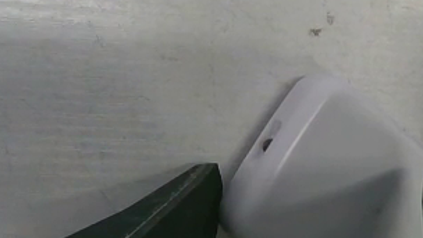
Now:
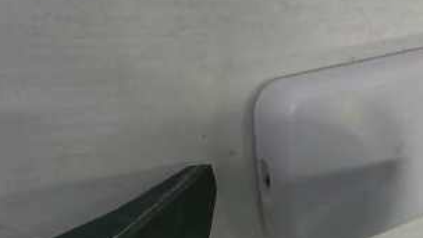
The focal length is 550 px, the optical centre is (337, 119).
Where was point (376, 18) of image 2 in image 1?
out of view
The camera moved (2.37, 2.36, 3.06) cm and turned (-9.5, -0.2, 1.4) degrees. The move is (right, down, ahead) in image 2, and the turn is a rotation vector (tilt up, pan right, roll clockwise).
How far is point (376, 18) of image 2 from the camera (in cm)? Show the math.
Same point in image 1: out of view, so can't triangulate
Estimated depth ≈ 17.0 cm
